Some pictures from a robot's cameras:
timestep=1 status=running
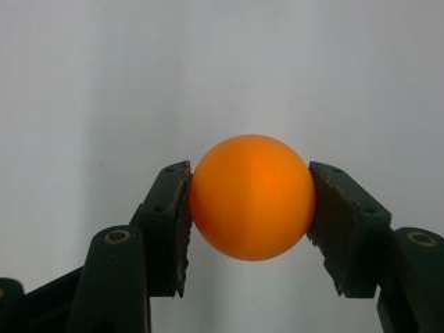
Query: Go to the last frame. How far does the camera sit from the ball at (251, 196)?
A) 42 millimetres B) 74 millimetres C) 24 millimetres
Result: B
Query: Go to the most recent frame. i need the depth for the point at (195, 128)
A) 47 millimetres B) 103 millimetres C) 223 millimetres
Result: C
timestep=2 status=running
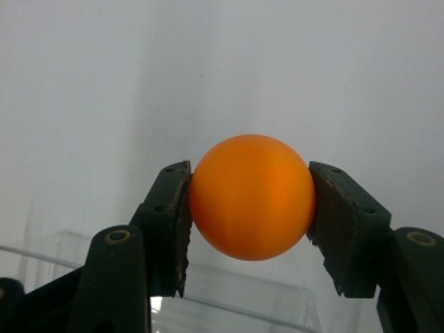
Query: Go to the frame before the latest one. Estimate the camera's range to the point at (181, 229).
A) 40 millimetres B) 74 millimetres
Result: B
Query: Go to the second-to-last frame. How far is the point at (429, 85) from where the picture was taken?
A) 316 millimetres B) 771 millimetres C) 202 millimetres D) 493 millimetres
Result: C
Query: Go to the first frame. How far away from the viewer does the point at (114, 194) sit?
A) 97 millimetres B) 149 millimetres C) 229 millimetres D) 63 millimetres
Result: C
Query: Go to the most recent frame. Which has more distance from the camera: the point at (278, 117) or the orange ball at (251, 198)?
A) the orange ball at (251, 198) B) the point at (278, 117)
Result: B
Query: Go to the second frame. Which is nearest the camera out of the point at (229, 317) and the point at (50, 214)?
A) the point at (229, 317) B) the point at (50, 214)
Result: A
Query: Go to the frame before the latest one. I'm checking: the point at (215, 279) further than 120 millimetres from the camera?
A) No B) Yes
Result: B
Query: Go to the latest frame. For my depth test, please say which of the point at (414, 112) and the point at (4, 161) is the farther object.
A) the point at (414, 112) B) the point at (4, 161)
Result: B
